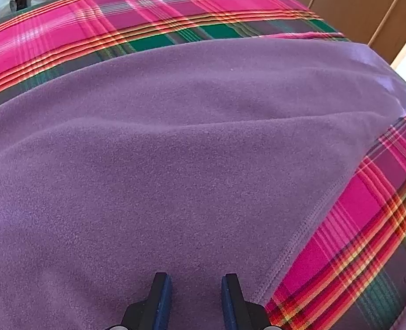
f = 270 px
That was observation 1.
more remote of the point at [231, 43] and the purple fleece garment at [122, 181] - the point at [231, 43]
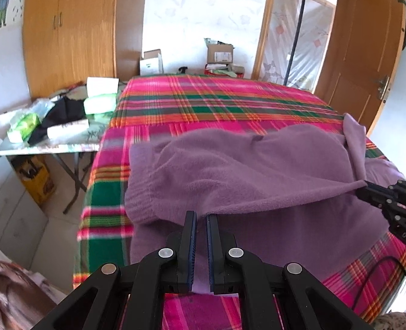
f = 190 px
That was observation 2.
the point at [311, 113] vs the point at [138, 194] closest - the point at [138, 194]
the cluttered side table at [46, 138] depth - 18 inches
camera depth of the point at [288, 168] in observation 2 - 9 inches
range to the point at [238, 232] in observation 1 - 5 inches
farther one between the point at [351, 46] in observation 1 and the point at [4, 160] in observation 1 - the point at [351, 46] in observation 1
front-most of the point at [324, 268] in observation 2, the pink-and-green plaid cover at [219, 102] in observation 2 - the point at [324, 268] in observation 2
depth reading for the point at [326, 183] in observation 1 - 6 inches
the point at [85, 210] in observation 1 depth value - 5 inches
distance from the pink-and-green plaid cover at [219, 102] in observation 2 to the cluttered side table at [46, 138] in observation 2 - 22 inches
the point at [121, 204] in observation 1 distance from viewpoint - 5 inches
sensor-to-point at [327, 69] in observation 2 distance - 56 inches
